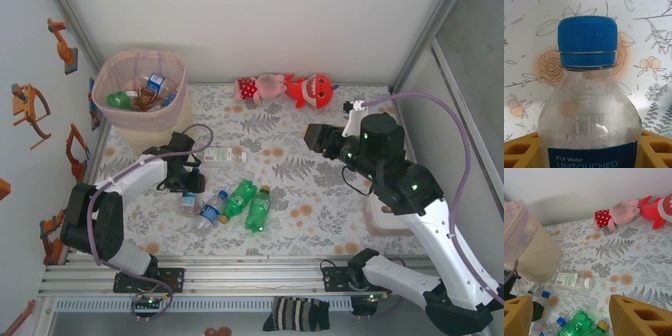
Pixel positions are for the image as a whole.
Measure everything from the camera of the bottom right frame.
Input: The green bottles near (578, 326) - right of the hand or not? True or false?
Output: True
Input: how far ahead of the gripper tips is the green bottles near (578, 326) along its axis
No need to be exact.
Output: Still 8 inches.
